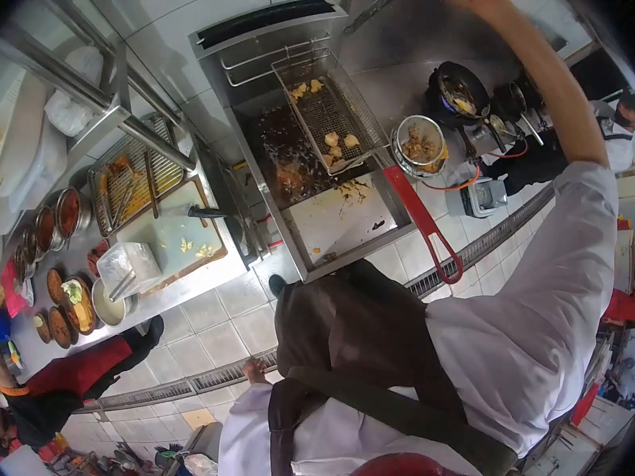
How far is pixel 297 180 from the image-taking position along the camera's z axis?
807mm

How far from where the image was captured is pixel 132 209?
0.640 m

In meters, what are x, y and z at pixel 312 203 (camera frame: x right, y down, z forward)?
(-0.017, -0.110, 0.777)

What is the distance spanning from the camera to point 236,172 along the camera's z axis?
1.412 m

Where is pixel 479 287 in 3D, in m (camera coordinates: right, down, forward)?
(1.339, 0.387, 1.665)

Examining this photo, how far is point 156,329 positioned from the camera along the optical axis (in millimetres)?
1458

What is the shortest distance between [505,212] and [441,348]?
220.9cm

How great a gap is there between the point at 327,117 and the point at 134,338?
197.4 centimetres

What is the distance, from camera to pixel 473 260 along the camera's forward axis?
1703 mm

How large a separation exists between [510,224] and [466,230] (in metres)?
0.655

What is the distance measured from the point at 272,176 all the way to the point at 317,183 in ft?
0.504

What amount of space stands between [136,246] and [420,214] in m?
0.723

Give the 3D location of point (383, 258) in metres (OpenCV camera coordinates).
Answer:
(0.434, 0.130, 1.561)

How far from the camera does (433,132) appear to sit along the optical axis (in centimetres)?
83.5

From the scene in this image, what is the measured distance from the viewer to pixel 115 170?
608 millimetres

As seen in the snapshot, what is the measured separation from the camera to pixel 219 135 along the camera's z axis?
1039 millimetres

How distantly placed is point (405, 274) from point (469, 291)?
27.20 inches

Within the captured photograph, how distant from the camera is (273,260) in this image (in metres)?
1.559
